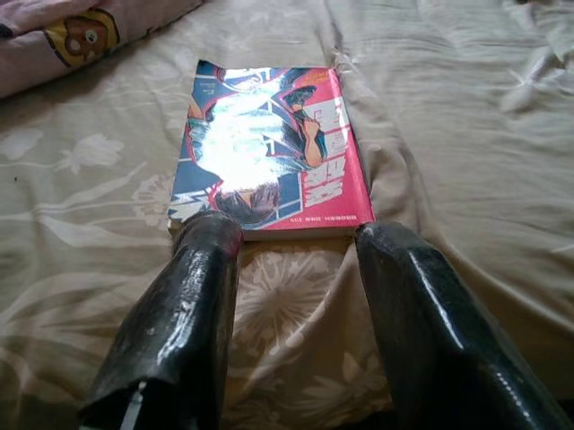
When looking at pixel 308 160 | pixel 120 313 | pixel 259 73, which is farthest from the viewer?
pixel 259 73

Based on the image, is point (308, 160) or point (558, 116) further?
point (558, 116)

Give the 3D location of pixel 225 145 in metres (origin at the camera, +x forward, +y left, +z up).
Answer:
(0.264, 0.045, 0.048)

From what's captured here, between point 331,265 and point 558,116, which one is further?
point 558,116

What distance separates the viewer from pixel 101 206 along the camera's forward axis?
0.773 feet

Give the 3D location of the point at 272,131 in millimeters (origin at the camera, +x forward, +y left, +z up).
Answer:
(278, 11, 62)

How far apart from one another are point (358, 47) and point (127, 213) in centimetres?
29.7

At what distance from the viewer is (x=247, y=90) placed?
0.309 metres

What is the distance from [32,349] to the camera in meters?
0.195

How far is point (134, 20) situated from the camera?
1.129ft

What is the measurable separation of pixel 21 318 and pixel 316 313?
0.165 meters

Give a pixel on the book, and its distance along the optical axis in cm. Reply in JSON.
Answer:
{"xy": [265, 148], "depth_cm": 26.6}

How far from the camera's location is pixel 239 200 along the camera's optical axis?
23.6 centimetres

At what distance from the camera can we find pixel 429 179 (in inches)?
10.71

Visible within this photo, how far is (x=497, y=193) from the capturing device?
0.879ft

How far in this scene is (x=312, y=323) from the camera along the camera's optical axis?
209mm

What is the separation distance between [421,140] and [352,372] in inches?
7.48

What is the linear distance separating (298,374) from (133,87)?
0.875 feet
